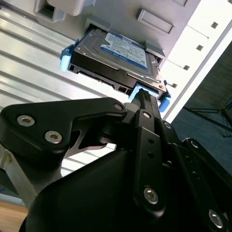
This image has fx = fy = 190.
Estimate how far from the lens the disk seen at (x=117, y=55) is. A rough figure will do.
0.21 m
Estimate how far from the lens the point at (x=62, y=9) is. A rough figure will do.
0.17 m
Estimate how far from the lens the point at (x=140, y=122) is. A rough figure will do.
0.11 m
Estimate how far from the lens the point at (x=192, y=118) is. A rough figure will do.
1.34 m
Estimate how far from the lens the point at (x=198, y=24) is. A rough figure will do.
0.29 m
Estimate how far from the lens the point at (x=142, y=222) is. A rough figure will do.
0.06 m
